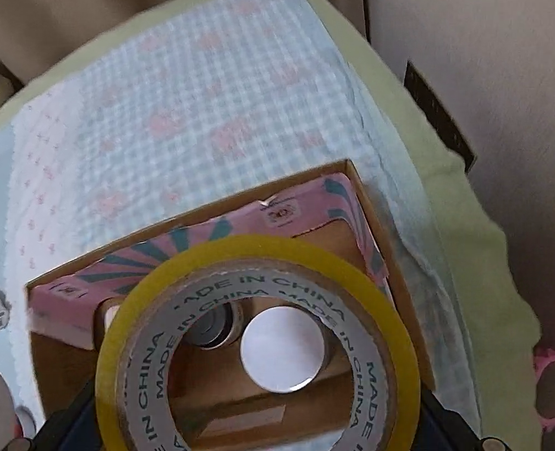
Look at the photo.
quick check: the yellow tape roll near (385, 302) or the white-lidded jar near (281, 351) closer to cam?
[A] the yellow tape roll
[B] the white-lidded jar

[A] the yellow tape roll

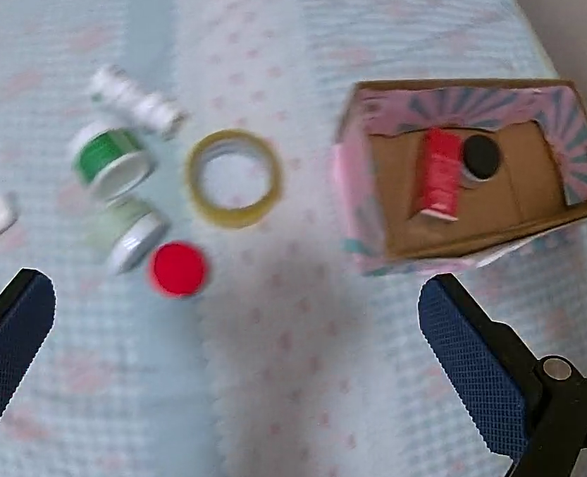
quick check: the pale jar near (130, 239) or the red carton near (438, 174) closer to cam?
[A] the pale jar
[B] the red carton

[A] the pale jar

